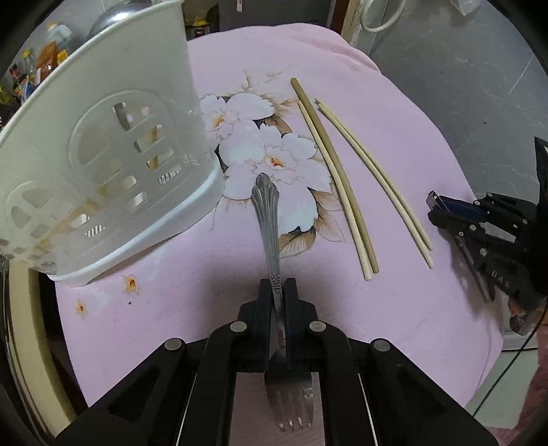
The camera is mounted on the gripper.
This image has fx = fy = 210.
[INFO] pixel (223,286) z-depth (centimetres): 12.9
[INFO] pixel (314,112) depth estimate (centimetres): 19.0
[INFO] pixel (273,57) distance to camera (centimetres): 22.9
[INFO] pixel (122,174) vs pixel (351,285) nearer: pixel (122,174)
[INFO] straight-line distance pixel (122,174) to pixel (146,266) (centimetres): 7.8
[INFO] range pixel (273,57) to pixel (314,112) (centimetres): 14.2
